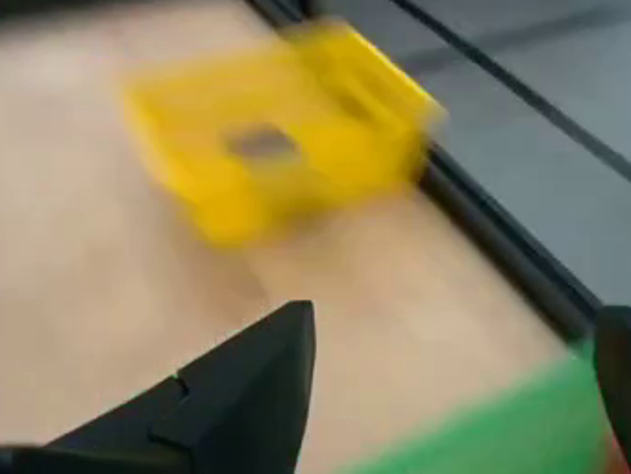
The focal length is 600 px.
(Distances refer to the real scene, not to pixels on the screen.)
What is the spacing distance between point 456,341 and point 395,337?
29mm

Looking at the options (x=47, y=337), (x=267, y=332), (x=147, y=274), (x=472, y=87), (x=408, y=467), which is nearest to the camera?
(x=267, y=332)

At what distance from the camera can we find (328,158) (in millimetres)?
311

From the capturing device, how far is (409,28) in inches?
90.40

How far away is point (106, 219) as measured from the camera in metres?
0.355

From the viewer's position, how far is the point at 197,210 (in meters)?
0.303

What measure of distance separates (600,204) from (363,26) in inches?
48.52

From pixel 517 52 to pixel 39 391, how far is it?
2167 mm

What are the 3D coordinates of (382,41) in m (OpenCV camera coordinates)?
(0.256, -0.740, 2.227)

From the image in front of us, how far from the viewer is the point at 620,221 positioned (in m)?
1.472

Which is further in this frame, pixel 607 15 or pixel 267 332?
pixel 607 15

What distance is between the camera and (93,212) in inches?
14.17

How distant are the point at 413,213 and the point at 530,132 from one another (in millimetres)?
1584

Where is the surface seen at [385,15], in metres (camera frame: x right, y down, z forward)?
(0.290, -0.900, 2.385)

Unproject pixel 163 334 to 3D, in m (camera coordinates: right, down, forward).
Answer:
(-0.070, 0.046, 0.295)

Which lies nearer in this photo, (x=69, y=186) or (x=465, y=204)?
(x=465, y=204)

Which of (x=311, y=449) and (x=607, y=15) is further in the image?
(x=607, y=15)

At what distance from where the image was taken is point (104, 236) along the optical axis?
34.6 centimetres

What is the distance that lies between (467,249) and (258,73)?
0.569ft

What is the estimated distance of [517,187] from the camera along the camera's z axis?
159.0cm

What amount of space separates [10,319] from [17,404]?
0.050 m

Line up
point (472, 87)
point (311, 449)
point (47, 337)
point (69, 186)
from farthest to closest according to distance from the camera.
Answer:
point (472, 87)
point (69, 186)
point (47, 337)
point (311, 449)

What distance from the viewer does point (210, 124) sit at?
38.4 centimetres
